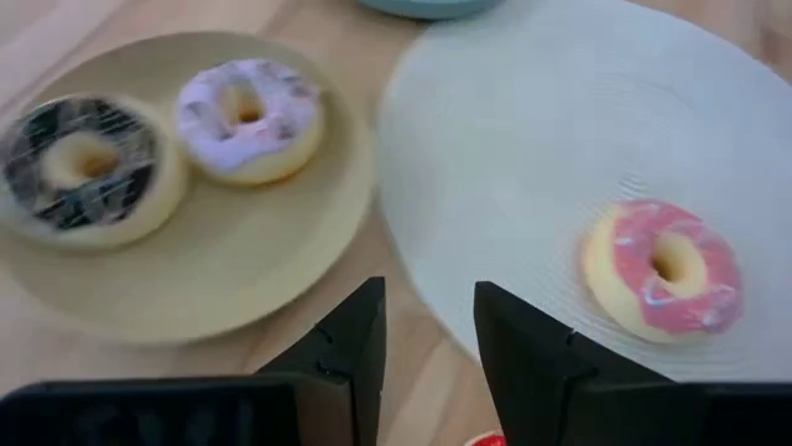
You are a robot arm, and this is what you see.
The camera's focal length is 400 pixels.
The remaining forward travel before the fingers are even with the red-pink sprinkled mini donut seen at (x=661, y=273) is 4.6 in.
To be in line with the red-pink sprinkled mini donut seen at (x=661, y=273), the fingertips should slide 5.7 in to the right.
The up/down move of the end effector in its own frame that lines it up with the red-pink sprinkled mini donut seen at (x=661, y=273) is 1.9 in down.
